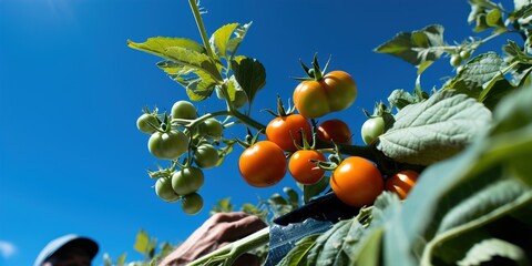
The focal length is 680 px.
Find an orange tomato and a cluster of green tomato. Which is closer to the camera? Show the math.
Orange tomato: pixel (357, 182), depth ≈ 51.9 cm
Cluster of green tomato: pixel (178, 145), depth ≈ 64.9 cm
Compare the depths: 51.9 < 64.9
Closer: orange tomato
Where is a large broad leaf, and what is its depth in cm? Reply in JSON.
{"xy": [435, 129], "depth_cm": 47.1}
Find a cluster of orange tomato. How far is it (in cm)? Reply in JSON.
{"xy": [307, 159], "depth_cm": 56.6}
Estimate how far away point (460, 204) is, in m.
0.36
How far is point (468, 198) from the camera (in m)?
0.36
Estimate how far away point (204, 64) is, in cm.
60.9
